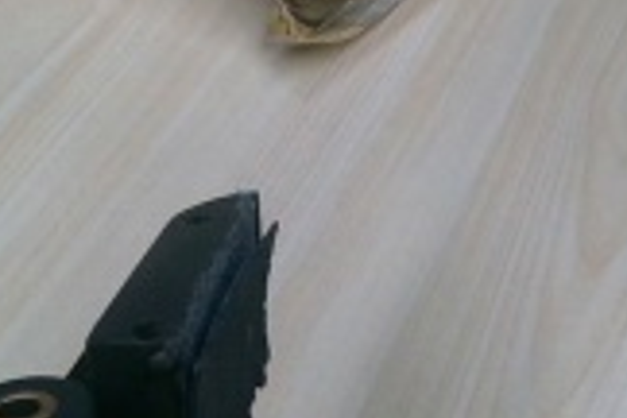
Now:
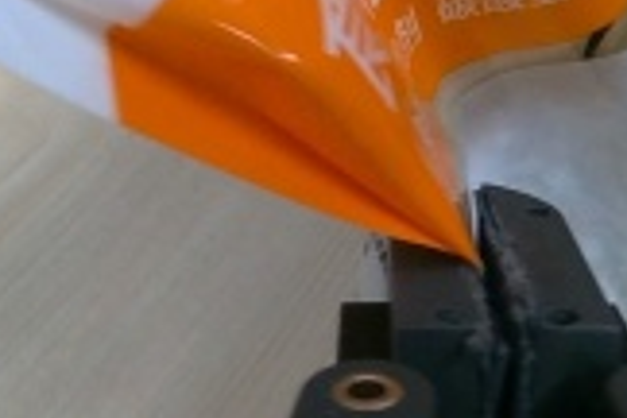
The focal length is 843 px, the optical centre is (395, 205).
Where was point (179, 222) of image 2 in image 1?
[205, 56]
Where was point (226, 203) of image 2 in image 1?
[239, 40]
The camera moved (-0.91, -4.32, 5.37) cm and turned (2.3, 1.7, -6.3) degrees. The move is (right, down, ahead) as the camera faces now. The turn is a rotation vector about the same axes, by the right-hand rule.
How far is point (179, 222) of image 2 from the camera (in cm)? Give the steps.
Same point in image 1: (205, 56)
Lens distortion: small
With the camera's turn undone = (205, 56) rotated by (-2.3, -1.7, 6.3) degrees = (196, 68)
Disparity in y = 68 - 222 = -154 px
Pixels from centre = 68 - 205 = -137 px
Depth = (focal length × move down - pixels from centre × move ahead) / disparity = (843 × (-4.32) - (-137) × 5.37) / (-154) = (-3641.76 - (-735.69)) / (-154) = -2906.07 / (-154) = 18.9 cm
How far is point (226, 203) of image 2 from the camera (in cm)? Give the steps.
Same point in image 1: (239, 40)
Lens distortion: small
With the camera's turn undone = (239, 40) rotated by (-2.3, -1.7, 6.3) degrees = (232, 57)
Disparity in y = 57 - 203 = -146 px
Pixels from centre = 57 - 205 = -148 px
Depth = (focal length × move down - pixels from centre × move ahead) / disparity = (843 × (-4.32) - (-148) × 5.37) / (-146) = (-3641.76 - (-794.76)) / (-146) = -2847 / (-146) = 19.5 cm
